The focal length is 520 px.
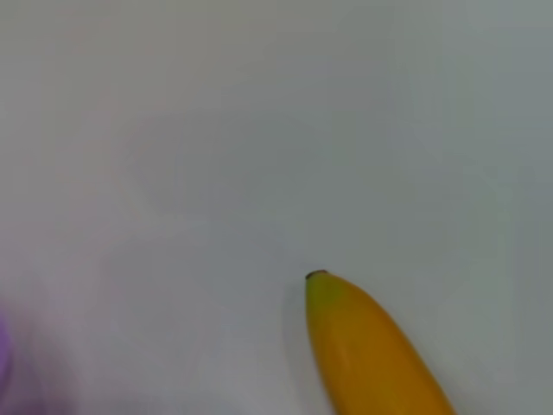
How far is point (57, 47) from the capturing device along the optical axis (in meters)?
0.32

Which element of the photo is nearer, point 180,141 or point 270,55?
point 180,141

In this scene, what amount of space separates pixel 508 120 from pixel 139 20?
22.2 cm

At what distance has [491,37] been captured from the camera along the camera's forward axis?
0.30 metres

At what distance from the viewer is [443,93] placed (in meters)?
0.28

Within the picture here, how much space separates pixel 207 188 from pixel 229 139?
3.2 centimetres

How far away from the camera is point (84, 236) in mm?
243

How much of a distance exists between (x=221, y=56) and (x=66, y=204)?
0.12 meters

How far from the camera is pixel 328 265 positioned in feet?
0.75

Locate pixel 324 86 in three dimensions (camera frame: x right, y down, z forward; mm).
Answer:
(23, -67, 285)

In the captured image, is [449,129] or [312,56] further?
[312,56]

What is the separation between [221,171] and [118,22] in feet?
0.45

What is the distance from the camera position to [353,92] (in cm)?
28.0

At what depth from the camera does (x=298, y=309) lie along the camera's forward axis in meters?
0.22

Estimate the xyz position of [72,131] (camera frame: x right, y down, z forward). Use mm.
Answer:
(-111, -41, 278)

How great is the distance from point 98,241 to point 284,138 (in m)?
0.10

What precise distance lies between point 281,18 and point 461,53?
107 millimetres

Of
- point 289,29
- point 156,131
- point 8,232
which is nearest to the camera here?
point 8,232

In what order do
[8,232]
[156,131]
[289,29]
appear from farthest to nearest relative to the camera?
[289,29] → [156,131] → [8,232]

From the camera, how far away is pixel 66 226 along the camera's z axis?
0.809ft

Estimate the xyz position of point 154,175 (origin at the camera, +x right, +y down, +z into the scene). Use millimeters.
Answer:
(-63, -17, 258)

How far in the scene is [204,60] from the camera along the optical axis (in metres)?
0.30

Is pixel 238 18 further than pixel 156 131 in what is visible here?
Yes
